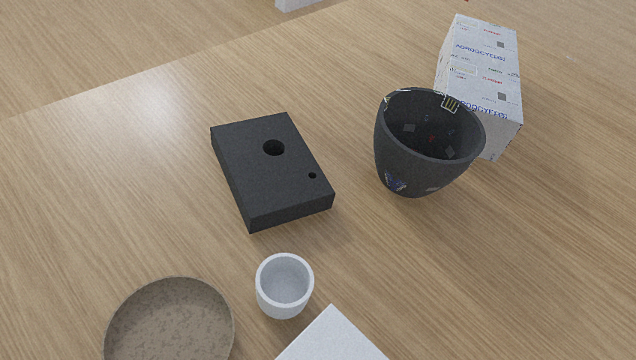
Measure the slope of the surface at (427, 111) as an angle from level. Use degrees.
81
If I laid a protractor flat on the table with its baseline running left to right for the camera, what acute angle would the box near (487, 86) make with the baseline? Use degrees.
74
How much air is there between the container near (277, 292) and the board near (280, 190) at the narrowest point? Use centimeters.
3.0
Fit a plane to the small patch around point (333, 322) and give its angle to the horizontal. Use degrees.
0
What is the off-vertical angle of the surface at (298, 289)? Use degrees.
90
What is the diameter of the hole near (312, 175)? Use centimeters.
0.6
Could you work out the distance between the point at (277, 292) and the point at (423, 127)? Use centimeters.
17.9
